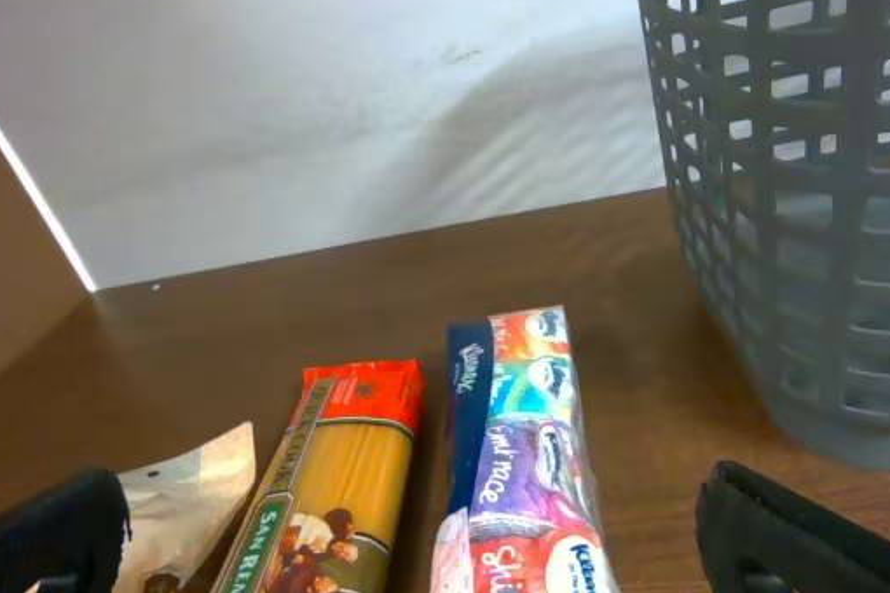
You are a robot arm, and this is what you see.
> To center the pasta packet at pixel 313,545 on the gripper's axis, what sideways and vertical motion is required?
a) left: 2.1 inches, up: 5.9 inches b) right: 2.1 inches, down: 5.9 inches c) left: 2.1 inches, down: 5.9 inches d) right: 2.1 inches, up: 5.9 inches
c)
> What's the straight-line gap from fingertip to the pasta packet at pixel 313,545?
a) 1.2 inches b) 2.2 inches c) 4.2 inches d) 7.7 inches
d)
